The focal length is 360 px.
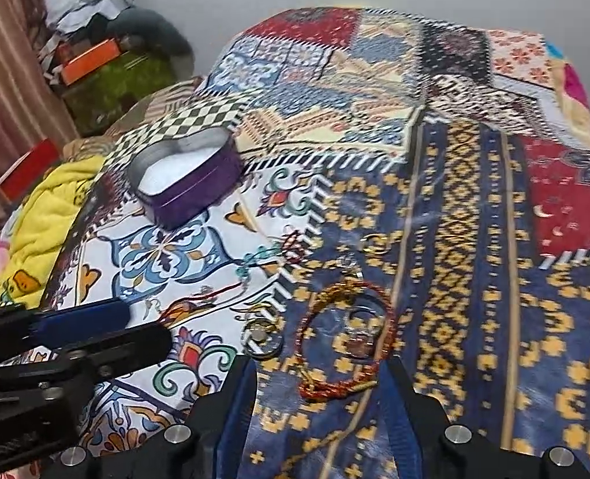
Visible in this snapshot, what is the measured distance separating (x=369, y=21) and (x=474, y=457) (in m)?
0.833

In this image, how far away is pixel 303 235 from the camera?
0.820 ft

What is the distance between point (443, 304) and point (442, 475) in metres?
0.115

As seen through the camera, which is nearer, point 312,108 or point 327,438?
point 327,438

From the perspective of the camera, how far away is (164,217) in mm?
260

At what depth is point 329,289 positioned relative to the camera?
0.199 metres

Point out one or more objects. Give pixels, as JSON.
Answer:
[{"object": "bracelet", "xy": [344, 342]}]

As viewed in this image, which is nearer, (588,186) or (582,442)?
(582,442)

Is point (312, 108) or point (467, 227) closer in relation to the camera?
point (467, 227)

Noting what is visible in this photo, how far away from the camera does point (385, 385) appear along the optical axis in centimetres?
10.4

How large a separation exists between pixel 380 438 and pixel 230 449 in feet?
0.258

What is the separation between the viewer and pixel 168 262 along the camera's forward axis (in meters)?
0.239

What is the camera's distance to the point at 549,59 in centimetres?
51.9

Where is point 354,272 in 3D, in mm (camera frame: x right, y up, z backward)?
(35, -20, -211)

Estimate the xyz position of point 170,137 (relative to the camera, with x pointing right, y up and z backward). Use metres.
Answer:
(-0.140, 0.116, -0.373)

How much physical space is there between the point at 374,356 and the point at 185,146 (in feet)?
0.827

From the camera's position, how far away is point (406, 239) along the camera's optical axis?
22.9 centimetres

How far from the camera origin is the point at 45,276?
1.433 ft
